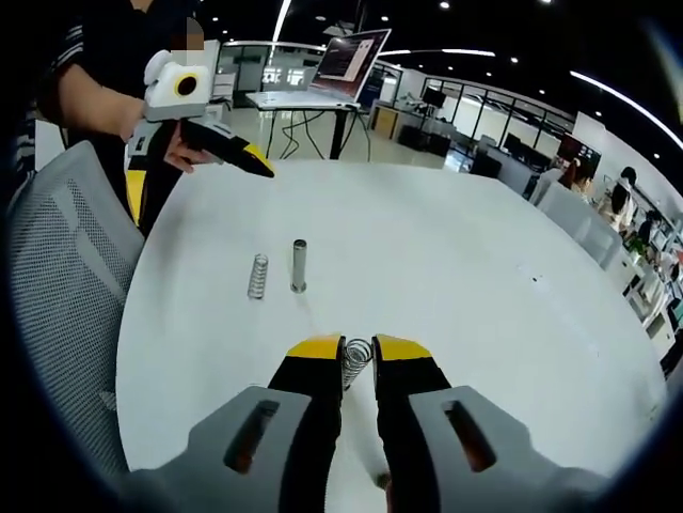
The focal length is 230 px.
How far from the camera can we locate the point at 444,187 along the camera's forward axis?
0.62 m

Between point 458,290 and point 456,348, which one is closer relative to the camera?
point 456,348

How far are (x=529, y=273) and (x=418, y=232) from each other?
26.0cm

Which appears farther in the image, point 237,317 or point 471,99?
point 471,99

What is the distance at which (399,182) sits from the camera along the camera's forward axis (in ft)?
1.86

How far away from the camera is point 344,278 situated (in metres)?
0.25

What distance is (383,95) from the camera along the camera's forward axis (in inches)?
182.30

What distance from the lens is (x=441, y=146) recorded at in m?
4.28

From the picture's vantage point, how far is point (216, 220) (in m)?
0.29

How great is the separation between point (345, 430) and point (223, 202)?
0.36 metres

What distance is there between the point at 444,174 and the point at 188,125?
765mm

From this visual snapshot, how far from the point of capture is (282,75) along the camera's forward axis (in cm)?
373.3

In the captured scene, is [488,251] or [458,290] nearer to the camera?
[458,290]

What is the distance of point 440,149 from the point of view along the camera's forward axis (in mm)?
4299

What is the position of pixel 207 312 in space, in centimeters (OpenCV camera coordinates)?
(-13.3, 6.1, 17.3)

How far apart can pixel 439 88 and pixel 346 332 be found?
6304 mm

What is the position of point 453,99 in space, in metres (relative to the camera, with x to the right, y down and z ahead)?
(2.504, -3.615, 4.291)

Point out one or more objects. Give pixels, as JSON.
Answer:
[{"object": "held spring", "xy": [358, 359]}]
